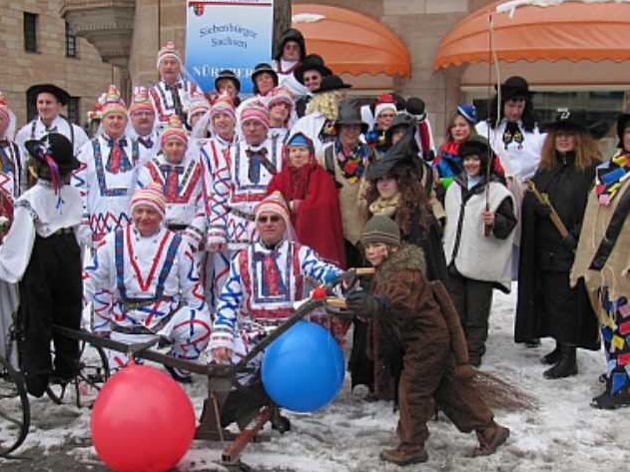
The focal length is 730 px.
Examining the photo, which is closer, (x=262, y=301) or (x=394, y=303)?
(x=394, y=303)

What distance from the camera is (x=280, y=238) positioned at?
4503 mm

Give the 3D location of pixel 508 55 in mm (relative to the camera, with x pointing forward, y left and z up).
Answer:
(10006, -2621, 2449)

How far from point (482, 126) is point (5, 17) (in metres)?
31.2

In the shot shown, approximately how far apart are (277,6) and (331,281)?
15.4 ft

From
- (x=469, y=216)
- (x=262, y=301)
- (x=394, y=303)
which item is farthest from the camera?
(x=469, y=216)

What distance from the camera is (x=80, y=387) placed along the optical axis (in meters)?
4.71

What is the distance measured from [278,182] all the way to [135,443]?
230 centimetres

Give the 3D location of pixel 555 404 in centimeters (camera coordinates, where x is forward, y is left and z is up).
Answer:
(479, -155, -109)

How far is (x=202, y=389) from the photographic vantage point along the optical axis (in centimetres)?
502

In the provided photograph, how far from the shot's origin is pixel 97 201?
5.68m

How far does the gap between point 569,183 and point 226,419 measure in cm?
308

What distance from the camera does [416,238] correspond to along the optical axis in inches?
188

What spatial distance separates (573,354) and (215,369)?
289cm

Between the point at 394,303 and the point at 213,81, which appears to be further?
the point at 213,81

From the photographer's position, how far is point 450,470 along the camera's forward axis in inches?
149

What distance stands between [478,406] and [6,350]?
280 centimetres

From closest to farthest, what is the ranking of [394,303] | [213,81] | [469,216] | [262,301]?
1. [394,303]
2. [262,301]
3. [469,216]
4. [213,81]

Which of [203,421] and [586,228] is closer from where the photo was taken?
[203,421]

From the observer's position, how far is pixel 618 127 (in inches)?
189

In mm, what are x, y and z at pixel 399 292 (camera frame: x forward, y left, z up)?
(3710, -427, -287)

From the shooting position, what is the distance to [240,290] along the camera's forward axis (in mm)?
4393

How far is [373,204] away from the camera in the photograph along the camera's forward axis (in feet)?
15.7
